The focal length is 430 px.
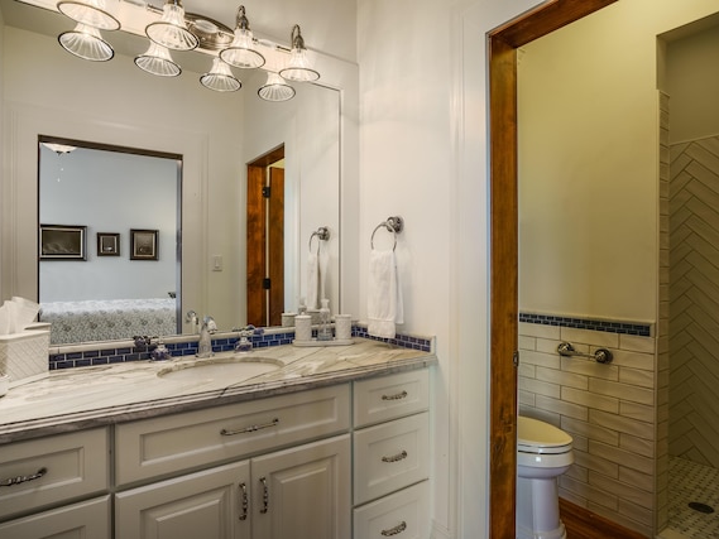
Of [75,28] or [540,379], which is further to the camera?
[540,379]

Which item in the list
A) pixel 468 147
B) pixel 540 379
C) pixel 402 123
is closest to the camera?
pixel 468 147

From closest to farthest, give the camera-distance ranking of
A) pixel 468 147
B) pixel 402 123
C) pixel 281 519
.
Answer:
pixel 281 519, pixel 468 147, pixel 402 123

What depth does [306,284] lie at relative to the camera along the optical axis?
6.83 feet

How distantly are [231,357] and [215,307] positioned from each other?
0.26m

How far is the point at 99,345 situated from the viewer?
5.09 feet

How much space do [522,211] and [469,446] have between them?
145 centimetres

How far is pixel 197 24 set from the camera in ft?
5.64

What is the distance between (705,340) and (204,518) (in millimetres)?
2860

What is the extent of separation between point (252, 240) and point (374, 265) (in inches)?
22.0

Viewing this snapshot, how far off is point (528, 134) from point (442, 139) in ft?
3.41

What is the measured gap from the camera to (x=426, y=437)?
5.61 ft

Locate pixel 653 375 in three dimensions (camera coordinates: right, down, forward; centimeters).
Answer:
(134, 48, 190)

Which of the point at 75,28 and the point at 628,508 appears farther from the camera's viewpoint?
the point at 628,508

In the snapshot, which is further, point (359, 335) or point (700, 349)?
point (700, 349)

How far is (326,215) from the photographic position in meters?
2.12

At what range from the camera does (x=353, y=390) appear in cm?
150

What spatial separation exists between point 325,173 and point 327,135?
188 mm

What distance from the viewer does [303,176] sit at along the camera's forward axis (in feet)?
6.84

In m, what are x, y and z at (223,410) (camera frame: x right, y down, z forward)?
(-0.39, 0.41, 1.25)

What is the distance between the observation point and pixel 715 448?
98.4 inches

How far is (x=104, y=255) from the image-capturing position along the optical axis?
1602 mm

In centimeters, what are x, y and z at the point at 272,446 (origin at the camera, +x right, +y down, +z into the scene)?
(-27, 54, 133)
